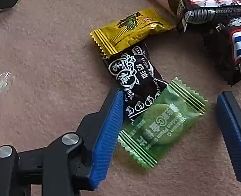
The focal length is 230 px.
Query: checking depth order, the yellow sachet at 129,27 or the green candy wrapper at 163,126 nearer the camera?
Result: green candy wrapper
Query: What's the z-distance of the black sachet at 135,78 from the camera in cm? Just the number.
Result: 12.6
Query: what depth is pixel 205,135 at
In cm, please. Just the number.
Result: 11.6
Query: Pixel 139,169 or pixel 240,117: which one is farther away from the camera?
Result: pixel 139,169
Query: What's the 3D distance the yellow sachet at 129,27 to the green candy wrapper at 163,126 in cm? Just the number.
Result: 6.3
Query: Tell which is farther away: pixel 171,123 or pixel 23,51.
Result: pixel 23,51
